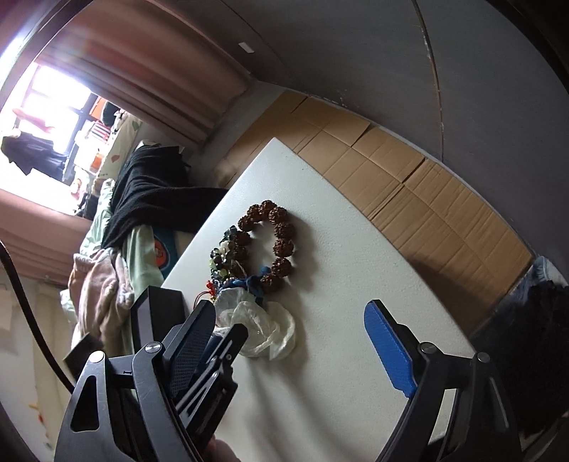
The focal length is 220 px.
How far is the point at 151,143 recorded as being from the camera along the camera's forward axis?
1.08 metres

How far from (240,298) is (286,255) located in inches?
2.29

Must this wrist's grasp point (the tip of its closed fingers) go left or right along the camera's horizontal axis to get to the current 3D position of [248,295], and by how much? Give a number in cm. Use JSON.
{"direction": "left", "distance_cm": 3.8}

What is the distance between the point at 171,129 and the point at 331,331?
60.35 inches

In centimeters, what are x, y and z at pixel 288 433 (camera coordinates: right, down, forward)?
(0.1, 18.4, 15.5)

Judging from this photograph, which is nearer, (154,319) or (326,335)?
(326,335)

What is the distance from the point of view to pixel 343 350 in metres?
0.15

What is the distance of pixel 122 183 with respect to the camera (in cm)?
86.9

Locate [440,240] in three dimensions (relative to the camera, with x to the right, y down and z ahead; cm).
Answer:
(40.3, -1.0, 48.1)

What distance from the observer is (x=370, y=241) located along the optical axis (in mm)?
163

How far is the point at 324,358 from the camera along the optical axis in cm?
16.2

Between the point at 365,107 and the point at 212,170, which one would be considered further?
the point at 212,170

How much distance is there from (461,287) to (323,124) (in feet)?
2.57

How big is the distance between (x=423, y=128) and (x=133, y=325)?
2.631 feet

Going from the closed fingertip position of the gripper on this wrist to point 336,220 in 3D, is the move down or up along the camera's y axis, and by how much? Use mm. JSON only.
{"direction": "up", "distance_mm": 57}

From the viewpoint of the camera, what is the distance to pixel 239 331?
188 millimetres

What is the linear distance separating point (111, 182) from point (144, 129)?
16.92 inches

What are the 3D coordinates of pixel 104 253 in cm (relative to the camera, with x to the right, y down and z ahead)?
(-60.3, 3.1, 53.2)

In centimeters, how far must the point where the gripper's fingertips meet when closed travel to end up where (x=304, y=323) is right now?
6.3

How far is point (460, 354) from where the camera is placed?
0.328 ft

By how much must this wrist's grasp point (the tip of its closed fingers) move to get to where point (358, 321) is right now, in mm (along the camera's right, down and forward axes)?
(53, 22, 25)

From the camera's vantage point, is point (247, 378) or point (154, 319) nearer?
point (247, 378)

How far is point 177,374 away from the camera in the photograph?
2.61 inches

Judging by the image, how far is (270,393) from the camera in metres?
0.18

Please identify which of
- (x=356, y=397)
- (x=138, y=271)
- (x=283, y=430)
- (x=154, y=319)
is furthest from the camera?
(x=138, y=271)

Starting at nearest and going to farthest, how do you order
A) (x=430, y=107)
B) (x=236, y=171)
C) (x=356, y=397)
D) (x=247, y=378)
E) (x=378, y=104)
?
(x=356, y=397), (x=247, y=378), (x=430, y=107), (x=378, y=104), (x=236, y=171)

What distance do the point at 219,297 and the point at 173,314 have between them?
5.17 inches
